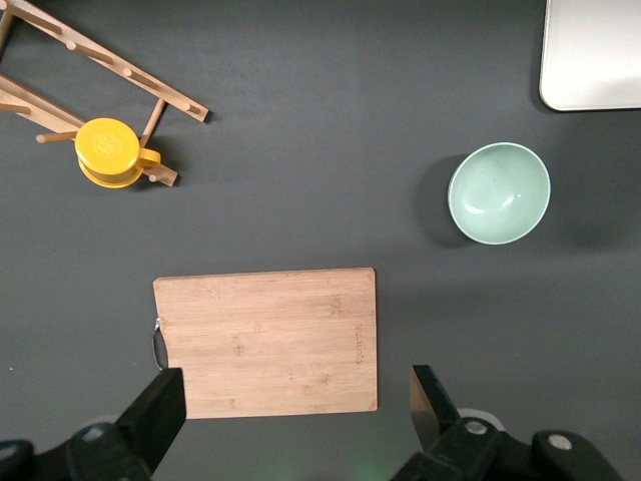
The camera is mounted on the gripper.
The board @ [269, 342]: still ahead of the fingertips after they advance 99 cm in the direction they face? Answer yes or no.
No.
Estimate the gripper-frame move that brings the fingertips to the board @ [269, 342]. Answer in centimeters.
7.3 cm left / 12.5 cm down / 42.3 cm forward.
